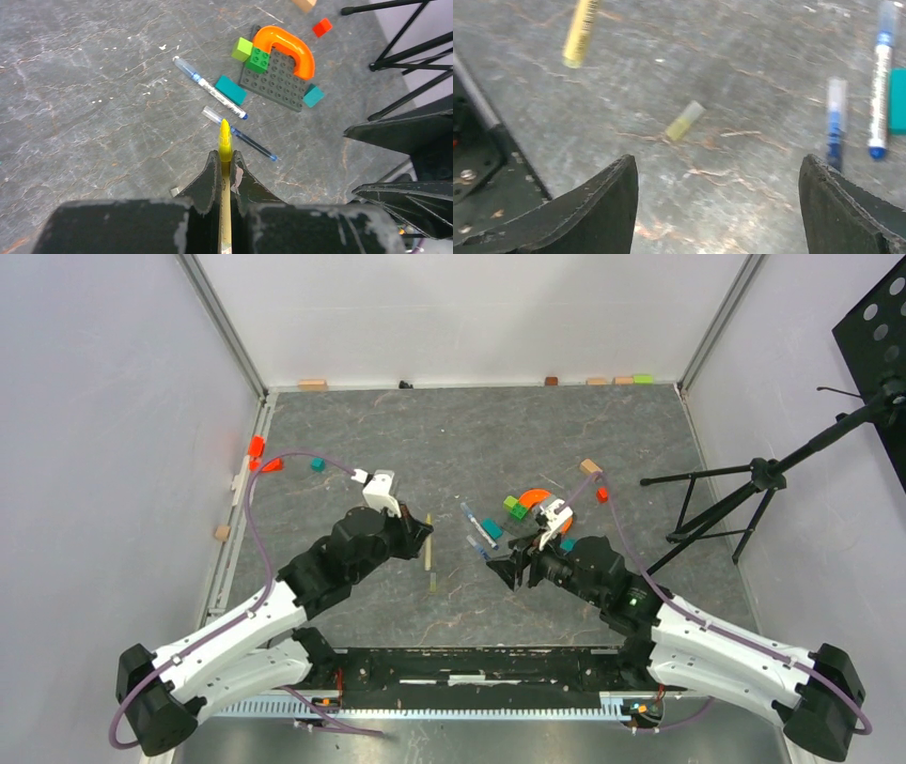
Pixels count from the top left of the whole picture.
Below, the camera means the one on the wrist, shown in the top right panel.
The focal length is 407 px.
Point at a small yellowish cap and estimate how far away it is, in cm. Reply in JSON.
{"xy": [685, 120], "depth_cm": 34.9}
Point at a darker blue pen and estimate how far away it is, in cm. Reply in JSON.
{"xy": [836, 120], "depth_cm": 31.0}
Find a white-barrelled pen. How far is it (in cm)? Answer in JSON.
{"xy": [882, 87], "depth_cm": 30.6}
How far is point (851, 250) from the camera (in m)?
0.09
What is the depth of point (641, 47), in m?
0.41
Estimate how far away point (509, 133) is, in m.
0.42
